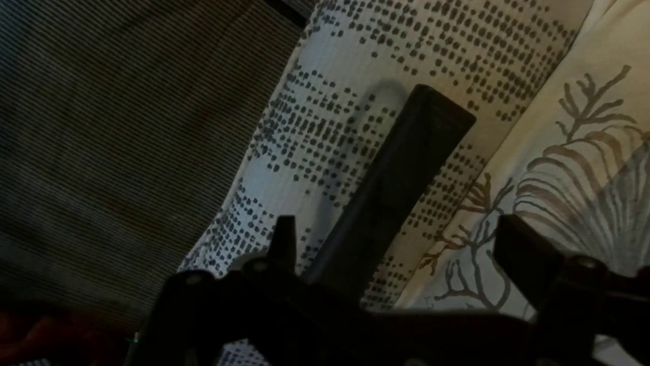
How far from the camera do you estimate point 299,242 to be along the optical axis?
320mm

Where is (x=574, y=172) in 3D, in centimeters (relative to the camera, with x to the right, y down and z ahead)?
(18.8, -1.0, 28.4)

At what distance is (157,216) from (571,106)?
45.7 centimetres

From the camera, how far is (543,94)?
0.998 ft

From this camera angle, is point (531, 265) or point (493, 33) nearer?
point (531, 265)

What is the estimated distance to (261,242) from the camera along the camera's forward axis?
1.065 feet

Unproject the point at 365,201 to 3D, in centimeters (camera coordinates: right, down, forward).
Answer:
(3.0, 1.3, 29.6)

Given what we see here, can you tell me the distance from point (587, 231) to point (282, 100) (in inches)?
9.96

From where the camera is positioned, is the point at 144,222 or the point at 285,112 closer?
the point at 285,112

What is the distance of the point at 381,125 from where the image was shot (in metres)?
0.294

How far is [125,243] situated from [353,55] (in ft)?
1.244

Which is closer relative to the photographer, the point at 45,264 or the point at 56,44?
the point at 56,44

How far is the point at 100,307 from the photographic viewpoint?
0.494 m

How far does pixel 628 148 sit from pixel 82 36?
518 mm

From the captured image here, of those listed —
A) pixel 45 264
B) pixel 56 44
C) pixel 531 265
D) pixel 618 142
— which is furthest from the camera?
pixel 45 264

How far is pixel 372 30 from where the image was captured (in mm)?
279

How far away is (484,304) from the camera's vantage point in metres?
0.297

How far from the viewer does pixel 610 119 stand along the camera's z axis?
0.916 feet

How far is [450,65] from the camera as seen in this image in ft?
0.932

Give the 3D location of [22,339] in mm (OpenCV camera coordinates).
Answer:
(-382, 193, 466)

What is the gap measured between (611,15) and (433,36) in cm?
14.4

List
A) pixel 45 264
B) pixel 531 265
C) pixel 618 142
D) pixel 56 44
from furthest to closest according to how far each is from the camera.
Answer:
pixel 45 264
pixel 56 44
pixel 618 142
pixel 531 265
